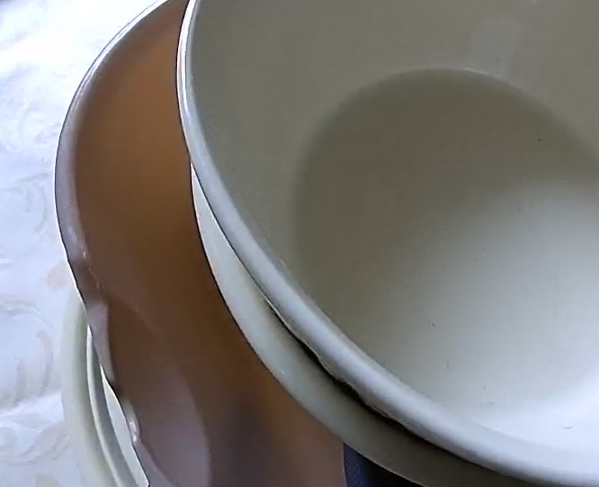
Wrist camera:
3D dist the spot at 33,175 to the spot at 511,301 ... 18 centimeters
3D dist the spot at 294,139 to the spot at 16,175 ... 15 centimeters
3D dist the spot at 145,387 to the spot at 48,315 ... 12 centimeters
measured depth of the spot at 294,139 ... 11 centimeters
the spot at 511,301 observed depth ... 10 centimeters
